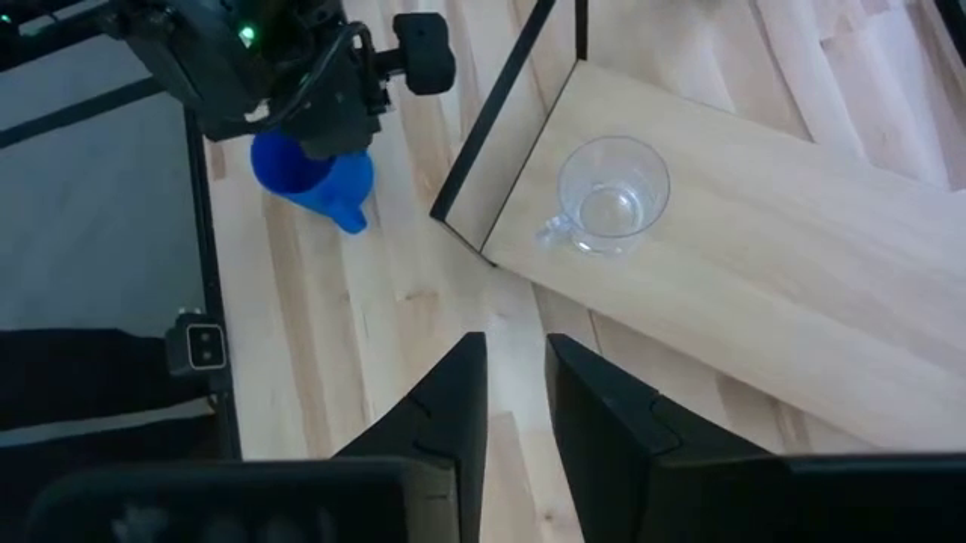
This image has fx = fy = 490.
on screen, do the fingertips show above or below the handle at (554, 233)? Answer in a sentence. The fingertips appear below the handle at (554, 233) in the picture.
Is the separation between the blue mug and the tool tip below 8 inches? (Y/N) N
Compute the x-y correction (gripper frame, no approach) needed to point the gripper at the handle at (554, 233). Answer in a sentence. The alignment correction needed for the handle at (554, 233) in the gripper frame is 2.0 inches right and 2.4 inches down.
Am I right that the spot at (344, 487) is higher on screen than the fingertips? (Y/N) N.
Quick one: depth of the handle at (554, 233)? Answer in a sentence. The handle at (554, 233) appears at a camera distance of 16.4 inches.
